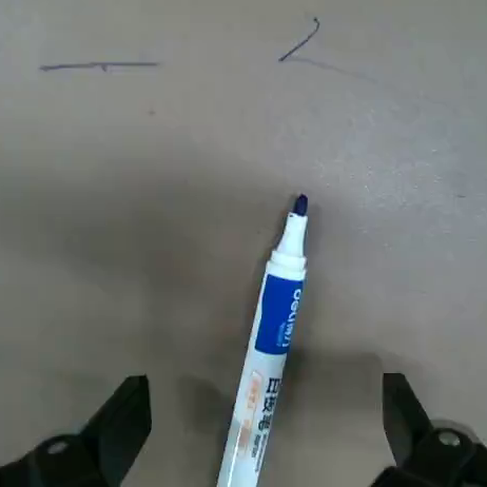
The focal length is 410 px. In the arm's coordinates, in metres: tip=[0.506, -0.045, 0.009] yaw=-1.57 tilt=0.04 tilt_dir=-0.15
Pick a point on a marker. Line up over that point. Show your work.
Marker: at (268, 330)
Going straight down, the gripper lands at: (269, 378)
Offset right in the picture ≈ 0.000 m
Offset up in the picture ≈ 0.021 m
Picture right, in the arm's axes = (cos(yaw), sin(yaw)) = (cos(-1.57), sin(-1.57)) = (0.001, -1.000)
Picture up, in the arm's axes = (-sin(yaw), cos(yaw)) = (1.000, 0.001)
Move = offset right · picture right + offset up · picture up = 0.000 · (0.001, -1.000) + 0.021 · (1.000, 0.001) = (0.021, 0.000) m
Target = tip + move = (0.506, -0.045) + (0.021, 0.000) = (0.527, -0.045) m
Distance to move = √(0.021² + 0.000²) = 0.021 m
Lined up to begin with (within 0.02 m)? 0.021 ≥ 0.02, so no
